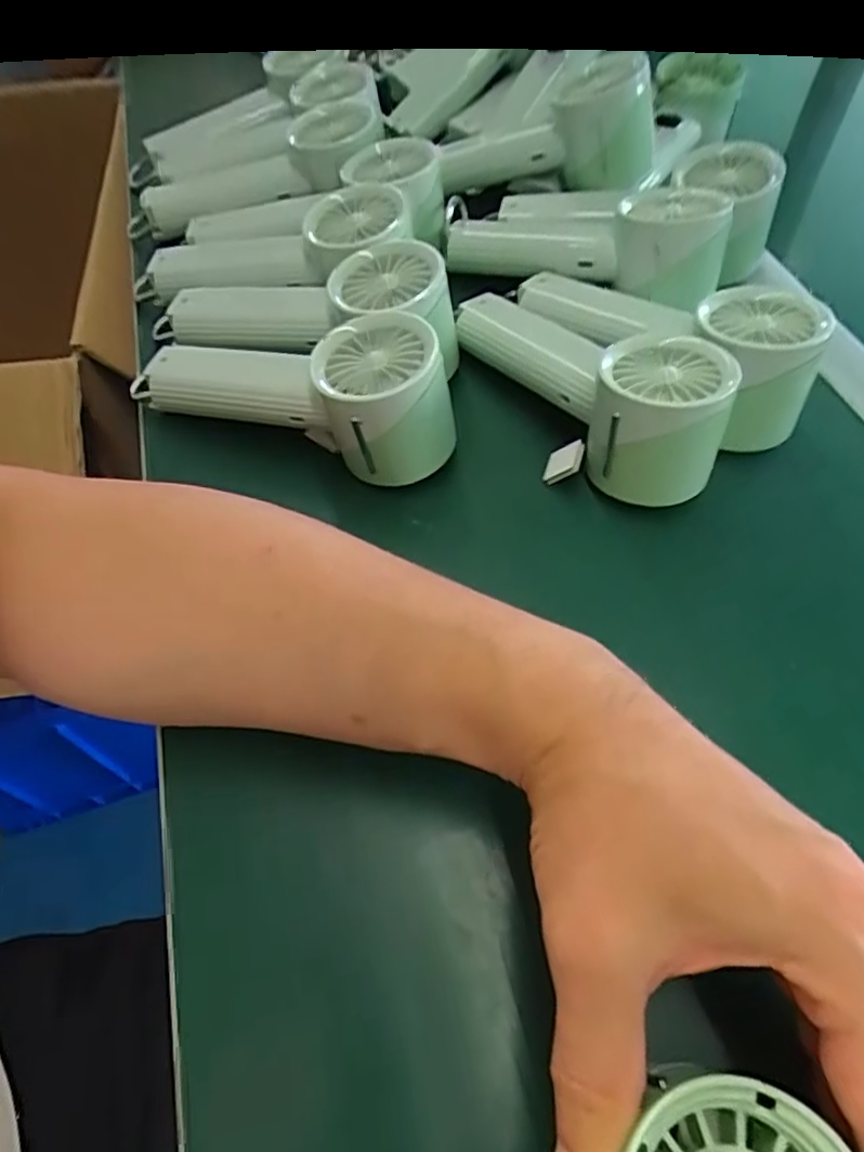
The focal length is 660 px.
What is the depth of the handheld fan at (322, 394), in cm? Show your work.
Edge pixels: (136, 400), (442, 352)
Actual size ~ 16.3 cm
Size in pixels = sqrt((442 - 136)**2 + (400 - 352)**2) = 310 px
Depth = focal length * actual size / size in pixels = 660 * 16.3 / 310 = 34.7 cm
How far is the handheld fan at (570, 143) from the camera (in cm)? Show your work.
Edge pixels: (437, 147), (654, 140)
Actual size ~ 14.9 cm
Size in pixels = sqrt((654 - 437)**2 + (147 - 140)**2) = 217 px
Depth = focal length * actual size / size in pixels = 660 * 14.9 / 217 = 45.3 cm
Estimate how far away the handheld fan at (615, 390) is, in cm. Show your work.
Edge pixels: (456, 331), (737, 390)
Actual size ~ 14.6 cm
Size in pixels = sqrt((737 - 456)**2 + (390 - 331)**2) = 287 px
Depth = focal length * actual size / size in pixels = 660 * 14.6 / 287 = 33.6 cm
